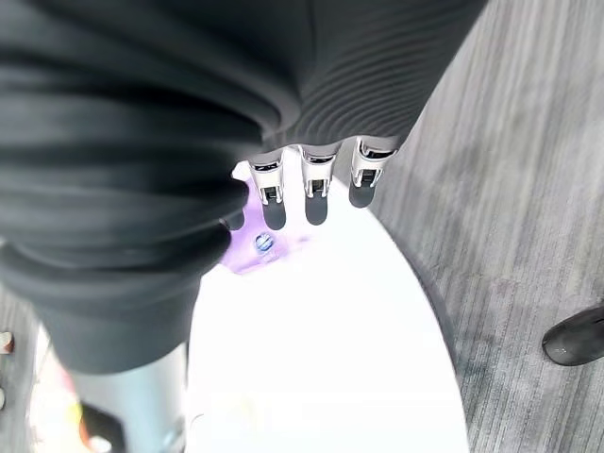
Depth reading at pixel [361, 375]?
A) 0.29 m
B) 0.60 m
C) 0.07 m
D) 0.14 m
A
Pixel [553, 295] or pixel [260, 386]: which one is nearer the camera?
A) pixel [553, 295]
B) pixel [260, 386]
B
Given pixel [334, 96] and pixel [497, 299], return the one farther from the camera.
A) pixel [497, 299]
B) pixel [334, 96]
A
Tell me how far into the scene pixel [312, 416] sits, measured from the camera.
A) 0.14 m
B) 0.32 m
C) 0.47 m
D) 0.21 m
B
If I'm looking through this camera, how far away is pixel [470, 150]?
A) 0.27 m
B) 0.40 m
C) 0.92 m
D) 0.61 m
D
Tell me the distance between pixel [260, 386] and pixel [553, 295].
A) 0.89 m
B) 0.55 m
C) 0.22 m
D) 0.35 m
B
